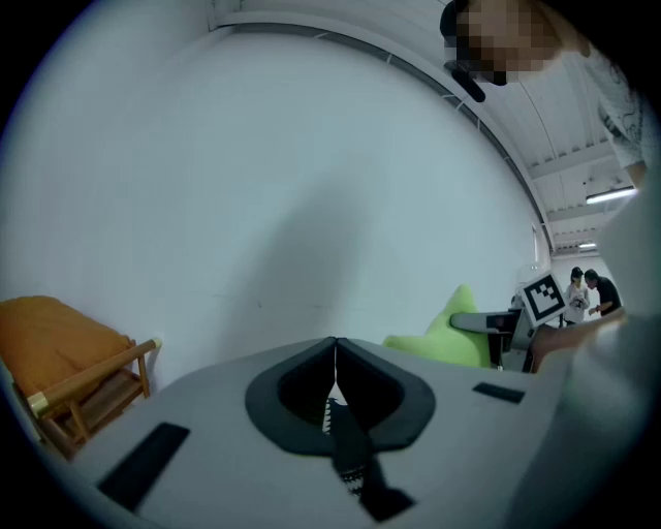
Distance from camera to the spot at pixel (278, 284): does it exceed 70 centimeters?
No.
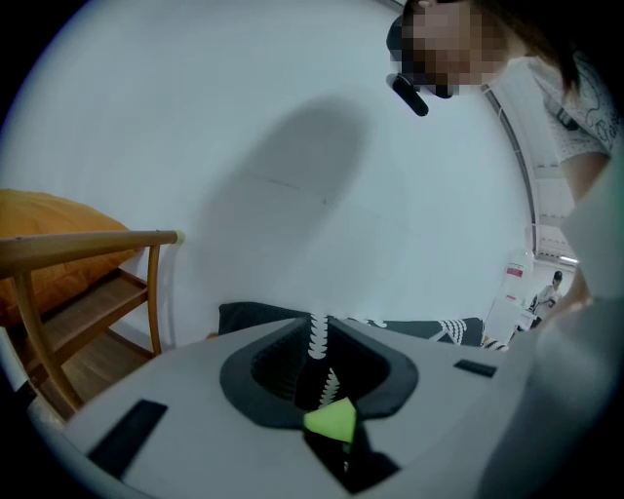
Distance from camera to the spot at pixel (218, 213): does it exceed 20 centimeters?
Yes.
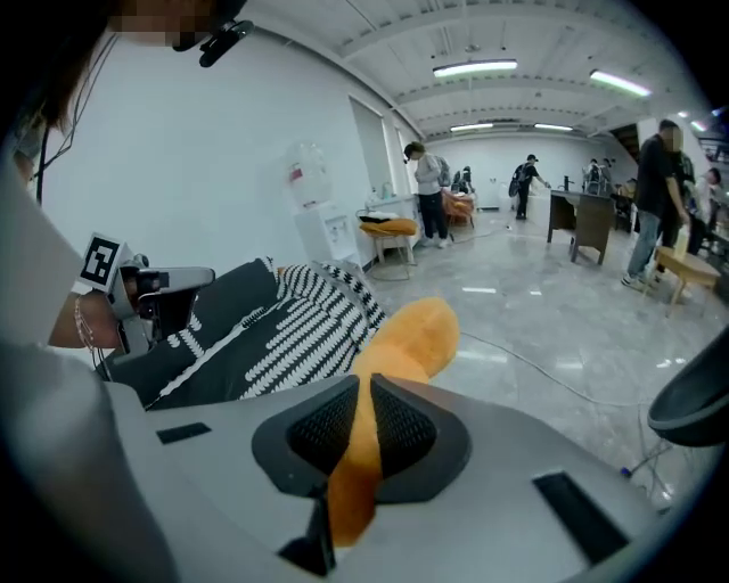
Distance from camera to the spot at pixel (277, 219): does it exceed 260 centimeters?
No.
